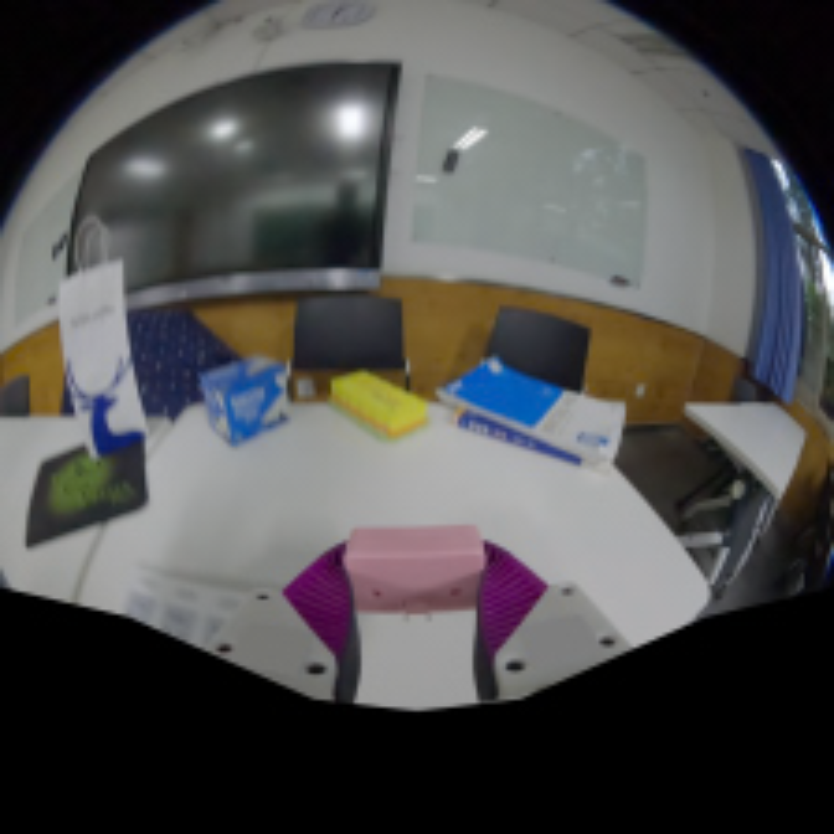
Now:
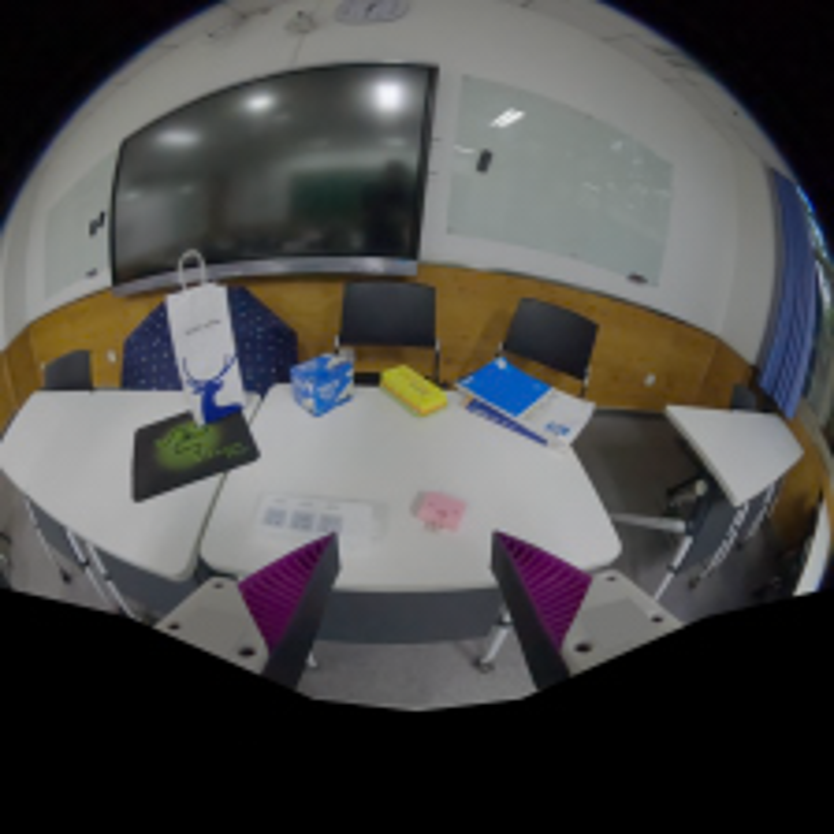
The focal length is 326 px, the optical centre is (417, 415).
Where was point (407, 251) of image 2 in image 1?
[368, 260]
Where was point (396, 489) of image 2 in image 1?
hidden
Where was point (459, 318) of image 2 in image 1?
[431, 338]
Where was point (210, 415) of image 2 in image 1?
[102, 443]
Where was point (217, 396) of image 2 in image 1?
[110, 417]
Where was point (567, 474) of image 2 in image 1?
[621, 501]
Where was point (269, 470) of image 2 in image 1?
[157, 526]
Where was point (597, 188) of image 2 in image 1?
[571, 185]
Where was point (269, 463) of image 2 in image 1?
[160, 513]
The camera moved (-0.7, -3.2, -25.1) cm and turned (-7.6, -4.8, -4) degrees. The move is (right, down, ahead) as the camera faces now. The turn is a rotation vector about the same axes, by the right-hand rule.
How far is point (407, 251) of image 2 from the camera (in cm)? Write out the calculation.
Same point in image 1: (368, 260)
Lens distortion: too large to triangulate
Depth by eye ≈ 138.8 cm
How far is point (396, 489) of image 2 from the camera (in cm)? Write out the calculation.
Same point in image 1: hidden, so can't triangulate
Depth by eye ≈ 54.4 cm
